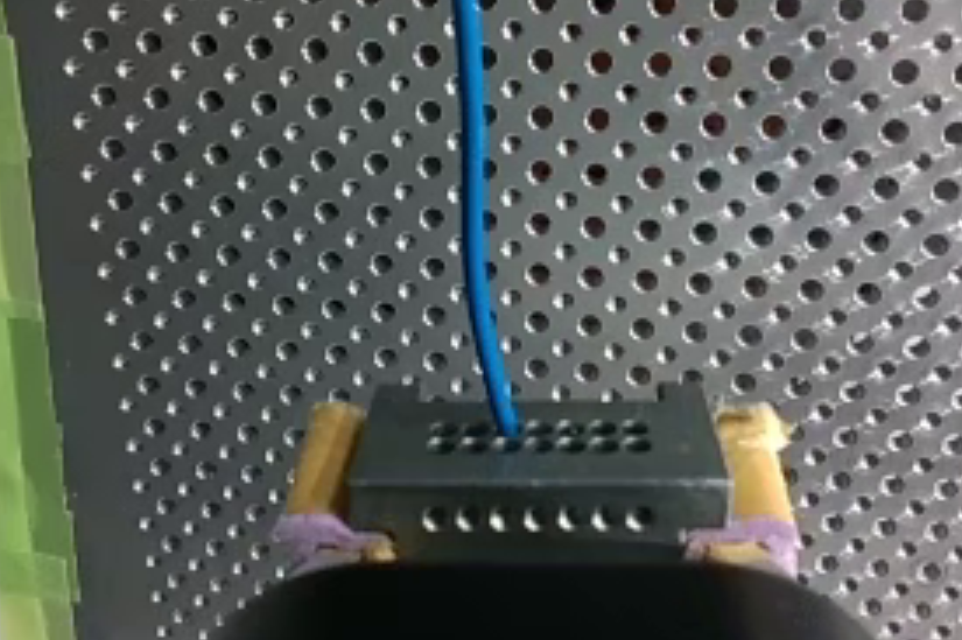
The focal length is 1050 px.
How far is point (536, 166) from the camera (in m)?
0.382
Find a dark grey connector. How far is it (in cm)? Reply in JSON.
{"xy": [526, 477], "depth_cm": 11.2}
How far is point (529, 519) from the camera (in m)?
0.114
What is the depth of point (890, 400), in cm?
39.8
